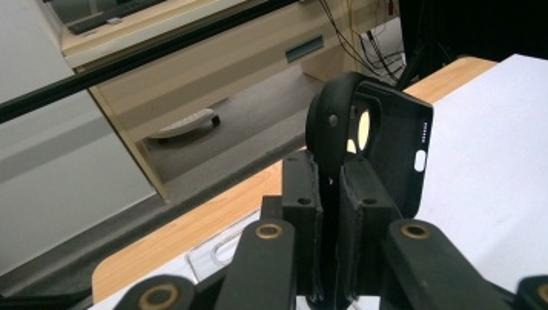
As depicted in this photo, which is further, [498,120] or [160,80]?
[160,80]

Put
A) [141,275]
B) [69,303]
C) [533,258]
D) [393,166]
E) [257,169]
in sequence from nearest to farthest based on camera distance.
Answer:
[393,166]
[533,258]
[141,275]
[69,303]
[257,169]

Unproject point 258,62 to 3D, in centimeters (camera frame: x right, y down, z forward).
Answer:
(-6.8, -41.6, 150.6)

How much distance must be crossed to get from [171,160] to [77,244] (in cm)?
60.8

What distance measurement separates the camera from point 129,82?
1295mm

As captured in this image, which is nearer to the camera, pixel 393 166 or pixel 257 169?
pixel 393 166

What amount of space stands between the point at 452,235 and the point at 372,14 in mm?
1553

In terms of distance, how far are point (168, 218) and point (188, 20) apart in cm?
81.9

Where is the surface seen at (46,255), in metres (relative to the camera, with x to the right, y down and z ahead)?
(-0.930, 0.413, 1.393)

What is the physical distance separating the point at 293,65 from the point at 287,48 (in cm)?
9.0

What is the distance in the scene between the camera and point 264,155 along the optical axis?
1.653 metres

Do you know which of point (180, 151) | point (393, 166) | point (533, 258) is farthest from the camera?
point (180, 151)

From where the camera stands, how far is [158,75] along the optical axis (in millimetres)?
1333

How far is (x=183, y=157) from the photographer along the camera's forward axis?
1.842m

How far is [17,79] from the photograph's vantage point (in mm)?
1098

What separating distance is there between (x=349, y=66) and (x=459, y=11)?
595mm

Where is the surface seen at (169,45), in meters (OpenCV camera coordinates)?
(-0.307, -0.323, 0.999)

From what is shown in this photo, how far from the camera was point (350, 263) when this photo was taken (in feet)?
0.263

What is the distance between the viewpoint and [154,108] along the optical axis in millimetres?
1385

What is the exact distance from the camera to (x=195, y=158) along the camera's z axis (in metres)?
1.793

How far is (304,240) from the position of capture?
7.9cm

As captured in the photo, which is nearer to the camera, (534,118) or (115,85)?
(534,118)

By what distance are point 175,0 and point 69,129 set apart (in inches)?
25.35
